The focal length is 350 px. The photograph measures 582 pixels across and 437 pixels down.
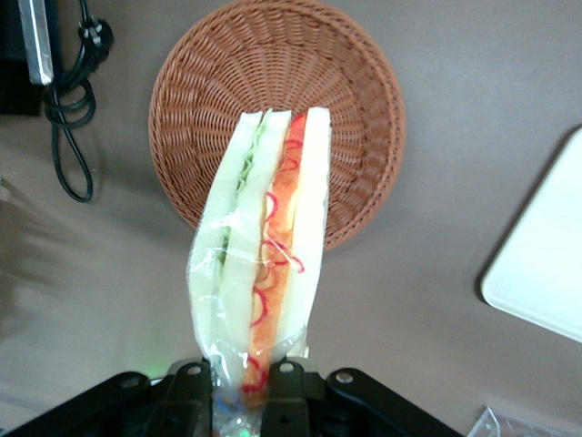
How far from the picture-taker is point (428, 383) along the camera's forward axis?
542 mm

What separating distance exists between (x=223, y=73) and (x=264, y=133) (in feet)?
0.950

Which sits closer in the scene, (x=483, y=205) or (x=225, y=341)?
(x=225, y=341)

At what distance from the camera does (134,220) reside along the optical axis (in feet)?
1.646

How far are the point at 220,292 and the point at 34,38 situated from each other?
0.379 metres

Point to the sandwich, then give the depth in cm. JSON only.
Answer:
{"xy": [265, 265], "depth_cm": 13.4}

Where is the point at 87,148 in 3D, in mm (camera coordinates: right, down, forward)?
(-280, -101, 477)

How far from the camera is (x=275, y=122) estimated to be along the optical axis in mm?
184

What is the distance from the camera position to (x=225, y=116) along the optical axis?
1.442 feet

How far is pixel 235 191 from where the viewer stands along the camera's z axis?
154mm

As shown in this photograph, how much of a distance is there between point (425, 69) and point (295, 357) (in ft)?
1.344

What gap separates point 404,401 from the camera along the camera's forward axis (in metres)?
0.100

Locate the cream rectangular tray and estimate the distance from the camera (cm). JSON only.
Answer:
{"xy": [546, 272], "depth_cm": 47.9}

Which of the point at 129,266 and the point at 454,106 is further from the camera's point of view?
the point at 129,266

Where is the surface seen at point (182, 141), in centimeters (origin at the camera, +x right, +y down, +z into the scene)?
(-13.9, -10.2, 44.1)

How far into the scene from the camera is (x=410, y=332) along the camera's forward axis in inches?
20.50

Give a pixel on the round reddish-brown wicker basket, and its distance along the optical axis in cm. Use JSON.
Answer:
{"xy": [355, 99], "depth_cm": 42.5}

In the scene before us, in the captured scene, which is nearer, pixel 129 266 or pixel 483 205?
pixel 483 205

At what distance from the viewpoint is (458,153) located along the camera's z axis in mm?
446

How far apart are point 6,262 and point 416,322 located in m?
0.624
